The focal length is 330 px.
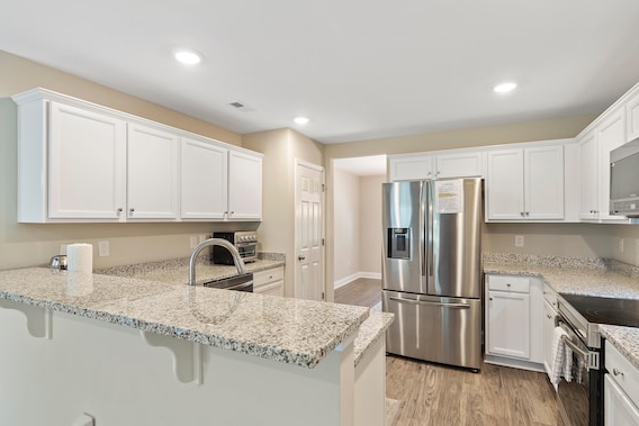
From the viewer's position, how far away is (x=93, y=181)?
2.24m

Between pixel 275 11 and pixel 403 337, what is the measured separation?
120 inches

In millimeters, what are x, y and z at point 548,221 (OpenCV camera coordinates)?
(2267, 92, 3320)

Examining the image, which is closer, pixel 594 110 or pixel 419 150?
pixel 594 110

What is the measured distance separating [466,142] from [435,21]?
2.34 m

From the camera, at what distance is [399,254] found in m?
3.40

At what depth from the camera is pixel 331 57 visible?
218 centimetres

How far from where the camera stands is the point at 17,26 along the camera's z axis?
1.77 m

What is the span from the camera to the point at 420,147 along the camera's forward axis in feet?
13.4

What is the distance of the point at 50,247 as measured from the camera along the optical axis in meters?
2.23

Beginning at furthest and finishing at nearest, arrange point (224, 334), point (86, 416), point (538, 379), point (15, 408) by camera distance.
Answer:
point (538, 379)
point (15, 408)
point (86, 416)
point (224, 334)

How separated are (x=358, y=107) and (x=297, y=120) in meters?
0.73

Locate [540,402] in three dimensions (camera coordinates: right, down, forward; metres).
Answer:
(1.69, 1.46, 2.55)

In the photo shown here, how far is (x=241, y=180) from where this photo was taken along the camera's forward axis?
363 centimetres

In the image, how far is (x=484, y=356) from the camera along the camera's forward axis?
328cm

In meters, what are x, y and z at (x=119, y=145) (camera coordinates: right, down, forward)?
(-1.50, -0.50, 2.41)

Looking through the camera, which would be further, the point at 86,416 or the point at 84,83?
the point at 84,83

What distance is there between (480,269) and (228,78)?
278 cm

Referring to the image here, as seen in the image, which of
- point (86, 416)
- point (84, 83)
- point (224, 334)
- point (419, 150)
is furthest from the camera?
point (419, 150)

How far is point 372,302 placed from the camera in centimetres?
551

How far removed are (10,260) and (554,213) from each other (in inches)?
175

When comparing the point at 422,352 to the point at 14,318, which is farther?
the point at 422,352

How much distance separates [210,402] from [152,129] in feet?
7.50
